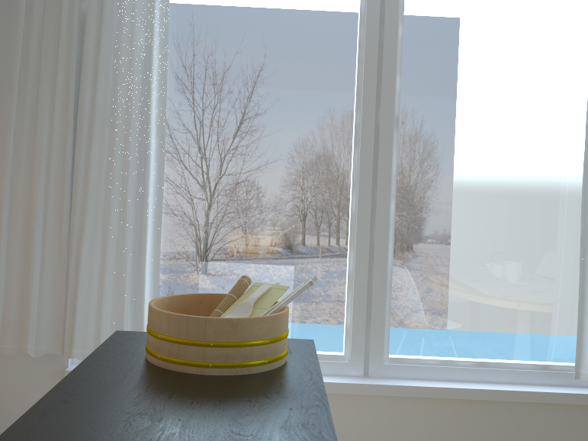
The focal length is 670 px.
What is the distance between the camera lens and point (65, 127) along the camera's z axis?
2.98m

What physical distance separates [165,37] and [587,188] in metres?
2.05

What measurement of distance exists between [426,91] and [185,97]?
1144 millimetres

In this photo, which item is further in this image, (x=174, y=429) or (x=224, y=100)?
(x=224, y=100)

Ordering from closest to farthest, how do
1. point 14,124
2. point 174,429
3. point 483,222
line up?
point 174,429
point 14,124
point 483,222

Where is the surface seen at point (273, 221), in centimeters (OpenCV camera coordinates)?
(-10, 0, 319)

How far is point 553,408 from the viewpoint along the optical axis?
3.18 m

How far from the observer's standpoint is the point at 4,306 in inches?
119

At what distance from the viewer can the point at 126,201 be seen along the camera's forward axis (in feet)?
9.75

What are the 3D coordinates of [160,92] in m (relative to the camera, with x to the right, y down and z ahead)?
(-0.61, -0.58, 3.03)

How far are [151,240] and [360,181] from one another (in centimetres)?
100

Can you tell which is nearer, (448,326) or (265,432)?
(265,432)

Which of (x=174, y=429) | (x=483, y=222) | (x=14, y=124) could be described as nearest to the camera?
(x=174, y=429)

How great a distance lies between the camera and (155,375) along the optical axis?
1.63m

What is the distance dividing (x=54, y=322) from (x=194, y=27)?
58.5 inches

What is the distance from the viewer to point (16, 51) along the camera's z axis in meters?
2.96

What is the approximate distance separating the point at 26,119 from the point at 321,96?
4.43 feet

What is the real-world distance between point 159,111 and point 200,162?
31cm

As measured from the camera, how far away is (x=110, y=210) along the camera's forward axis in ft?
9.74

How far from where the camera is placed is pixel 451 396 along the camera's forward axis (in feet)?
10.2

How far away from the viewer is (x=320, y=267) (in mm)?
3211

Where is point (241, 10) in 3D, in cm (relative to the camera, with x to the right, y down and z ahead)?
(-25, -100, 314)
